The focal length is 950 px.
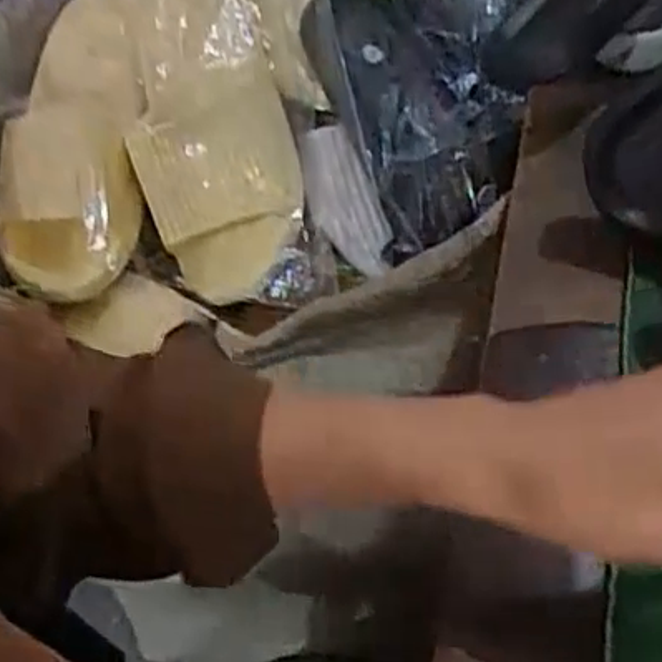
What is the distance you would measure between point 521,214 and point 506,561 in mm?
226

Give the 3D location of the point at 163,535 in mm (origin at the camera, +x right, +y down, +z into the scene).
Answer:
(-71, 86, 401)

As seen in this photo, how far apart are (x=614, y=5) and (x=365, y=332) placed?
25.3 cm

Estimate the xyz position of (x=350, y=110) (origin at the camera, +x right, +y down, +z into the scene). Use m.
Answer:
(0.014, -0.150, 0.648)

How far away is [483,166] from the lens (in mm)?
606

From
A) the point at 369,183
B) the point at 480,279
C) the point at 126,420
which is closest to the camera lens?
the point at 126,420

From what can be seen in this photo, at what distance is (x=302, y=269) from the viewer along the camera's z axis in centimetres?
64.6

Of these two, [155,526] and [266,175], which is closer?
[155,526]

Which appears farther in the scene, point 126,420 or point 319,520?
point 319,520

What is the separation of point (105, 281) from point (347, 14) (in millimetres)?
250

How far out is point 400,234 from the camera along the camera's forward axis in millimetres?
631

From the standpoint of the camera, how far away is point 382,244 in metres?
0.650

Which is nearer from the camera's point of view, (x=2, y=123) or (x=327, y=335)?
(x=327, y=335)

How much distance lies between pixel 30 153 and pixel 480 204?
318 mm

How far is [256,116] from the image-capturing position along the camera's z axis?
0.675 meters

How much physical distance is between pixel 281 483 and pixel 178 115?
402 mm

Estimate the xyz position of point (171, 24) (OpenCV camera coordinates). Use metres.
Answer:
(-0.112, -0.216, 0.675)

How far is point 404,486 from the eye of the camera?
0.343m

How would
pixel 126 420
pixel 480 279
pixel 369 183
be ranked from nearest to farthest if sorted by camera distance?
pixel 126 420 → pixel 480 279 → pixel 369 183

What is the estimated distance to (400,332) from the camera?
0.585m

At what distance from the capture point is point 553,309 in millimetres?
507

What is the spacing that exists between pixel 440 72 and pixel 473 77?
0.107 ft

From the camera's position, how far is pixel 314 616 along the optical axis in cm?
73.3
